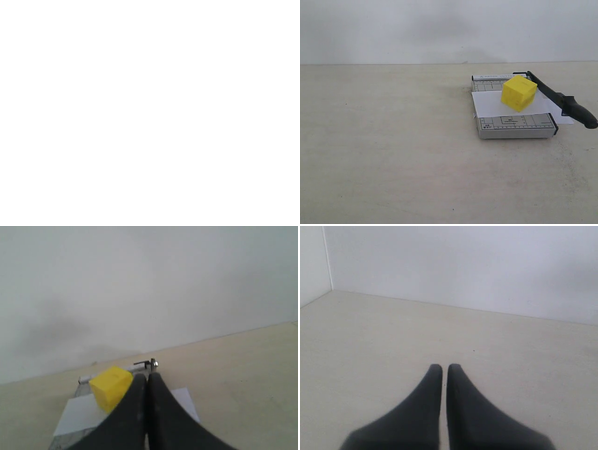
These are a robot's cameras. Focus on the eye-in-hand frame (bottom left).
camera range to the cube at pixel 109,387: 396 mm
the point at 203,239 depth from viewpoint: 560 mm
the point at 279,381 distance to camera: 447 mm
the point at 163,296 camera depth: 623 mm
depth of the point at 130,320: 652 mm
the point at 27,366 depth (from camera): 715 mm
